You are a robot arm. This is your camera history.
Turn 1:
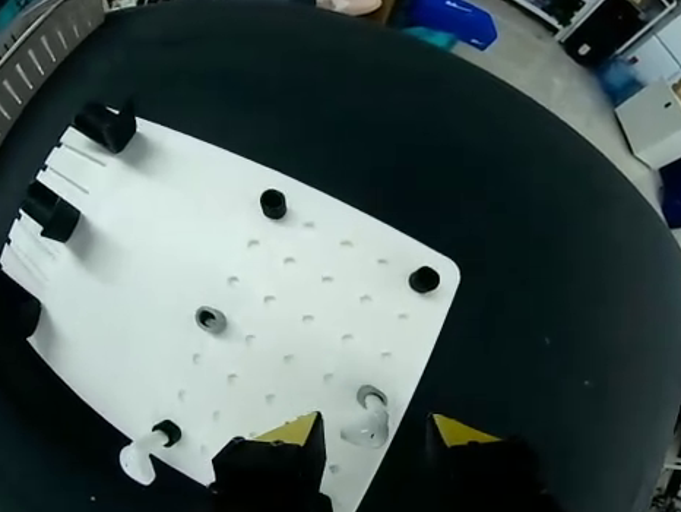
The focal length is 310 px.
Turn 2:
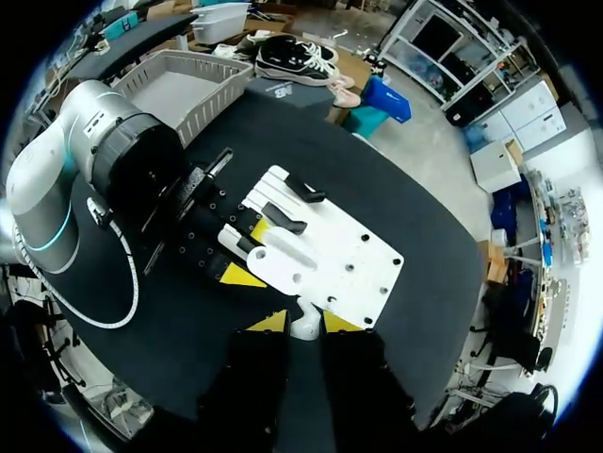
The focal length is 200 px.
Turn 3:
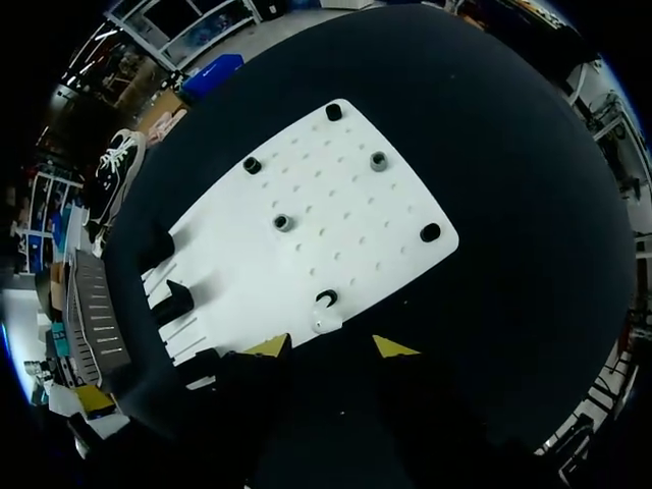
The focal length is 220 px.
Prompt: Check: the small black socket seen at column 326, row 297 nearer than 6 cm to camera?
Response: Nope

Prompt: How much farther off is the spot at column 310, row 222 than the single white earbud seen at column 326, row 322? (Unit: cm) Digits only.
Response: 4.0

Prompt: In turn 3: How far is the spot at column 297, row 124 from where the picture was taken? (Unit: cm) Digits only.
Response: 16.0

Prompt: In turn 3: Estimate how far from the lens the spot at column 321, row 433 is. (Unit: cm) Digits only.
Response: 14.5

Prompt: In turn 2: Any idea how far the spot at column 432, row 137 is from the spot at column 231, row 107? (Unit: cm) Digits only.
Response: 222.1

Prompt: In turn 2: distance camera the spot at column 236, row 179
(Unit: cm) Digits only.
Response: 31.2

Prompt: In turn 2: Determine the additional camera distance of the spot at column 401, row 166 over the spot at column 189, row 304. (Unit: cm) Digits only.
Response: 115.8

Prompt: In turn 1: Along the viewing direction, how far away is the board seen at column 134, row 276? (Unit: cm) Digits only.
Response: 13.4

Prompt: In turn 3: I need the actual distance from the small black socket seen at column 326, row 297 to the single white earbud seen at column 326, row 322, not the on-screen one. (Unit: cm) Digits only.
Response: 2.5

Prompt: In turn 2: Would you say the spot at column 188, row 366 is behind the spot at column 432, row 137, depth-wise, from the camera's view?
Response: Nope

